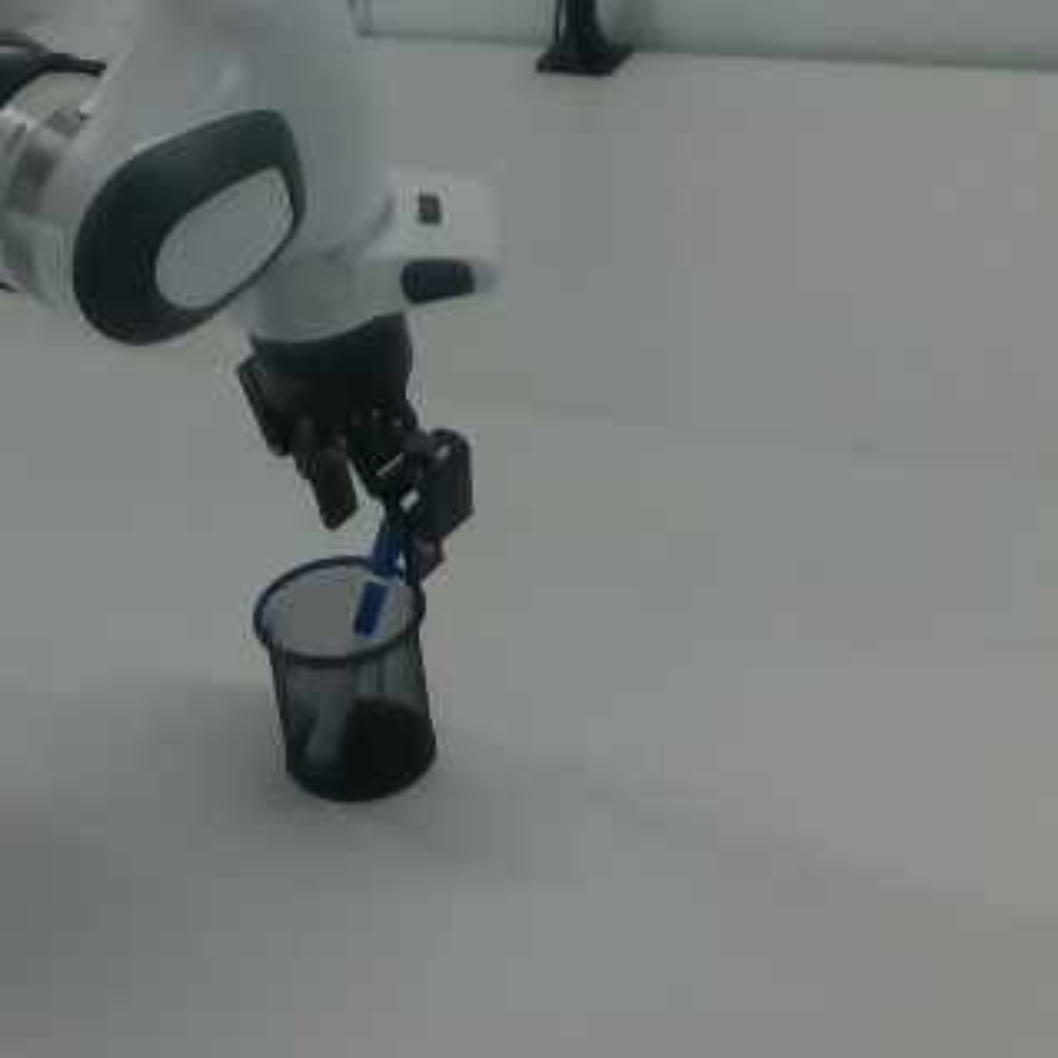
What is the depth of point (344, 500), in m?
1.070
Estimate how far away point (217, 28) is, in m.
0.792
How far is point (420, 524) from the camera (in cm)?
98.2
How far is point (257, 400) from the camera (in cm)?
103.2
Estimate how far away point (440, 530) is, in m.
0.978
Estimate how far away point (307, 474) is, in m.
1.043
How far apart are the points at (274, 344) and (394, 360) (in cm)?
5.8
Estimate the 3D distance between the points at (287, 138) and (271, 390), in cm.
16.4
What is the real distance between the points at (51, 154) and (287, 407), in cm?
20.5
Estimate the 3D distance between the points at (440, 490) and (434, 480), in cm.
1.1
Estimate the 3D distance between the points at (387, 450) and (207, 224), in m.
0.207
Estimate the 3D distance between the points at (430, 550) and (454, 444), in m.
0.082
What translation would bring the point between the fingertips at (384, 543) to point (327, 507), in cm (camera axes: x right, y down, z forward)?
-2.9, -1.9, 0.6
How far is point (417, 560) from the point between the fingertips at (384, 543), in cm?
4.0
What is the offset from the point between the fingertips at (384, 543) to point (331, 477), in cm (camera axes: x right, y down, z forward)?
-2.8, -3.5, -0.2
